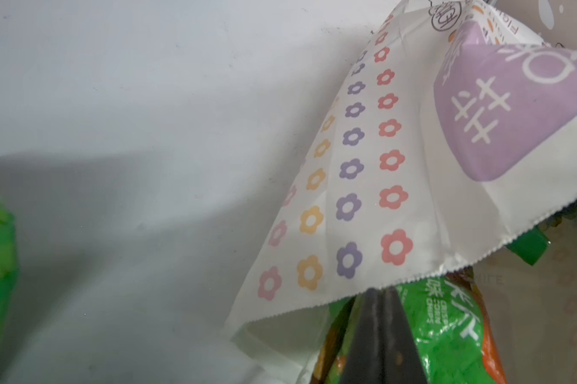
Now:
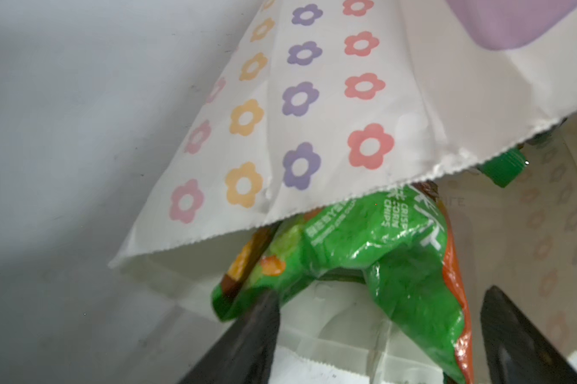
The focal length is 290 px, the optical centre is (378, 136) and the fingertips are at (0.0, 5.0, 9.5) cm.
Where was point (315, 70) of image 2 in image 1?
[359, 183]
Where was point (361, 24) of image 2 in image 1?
[392, 143]
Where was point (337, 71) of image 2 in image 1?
[374, 183]
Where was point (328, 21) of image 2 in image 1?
[368, 141]
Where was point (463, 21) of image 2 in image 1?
[456, 156]
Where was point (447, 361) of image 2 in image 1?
out of view
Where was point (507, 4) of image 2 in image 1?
[481, 150]
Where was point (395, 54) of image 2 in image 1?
[416, 169]
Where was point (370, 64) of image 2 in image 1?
[398, 178]
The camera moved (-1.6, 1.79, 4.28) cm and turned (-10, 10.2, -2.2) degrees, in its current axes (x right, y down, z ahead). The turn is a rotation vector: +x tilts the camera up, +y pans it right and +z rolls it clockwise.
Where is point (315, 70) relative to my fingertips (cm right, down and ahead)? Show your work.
In image 1: (359, 183)
Lens distortion: small, but non-square pixels can throw off triangulation
Depth ≈ 10.3 cm
Right of the camera = (x − centre x) × depth ÷ focal length = (315 − 378) × 10.3 ÷ 290 = -2.2 cm
Down from the camera = (y − centre y) × depth ÷ focal length = (70 − 136) × 10.3 ÷ 290 = -2.3 cm
Offset = (right, down, depth) − fingertips = (-2.2, -2.3, 10.3) − (0.0, 5.0, 9.5) = (-2.2, -7.3, 0.8) cm
Is that point where the fingertips would close? no
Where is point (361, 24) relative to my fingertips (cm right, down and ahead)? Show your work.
In image 1: (392, 143)
Lens distortion: small, but non-square pixels can throw off triangulation
Depth ≈ 11.3 cm
Right of the camera ≈ -0.7 cm
Down from the camera ≈ -4.1 cm
Offset = (right, down, depth) − fingertips = (-0.7, -4.1, 11.3) − (0.0, 5.0, 9.5) = (-0.7, -9.1, 1.8) cm
Is that point where the fingertips would close? no
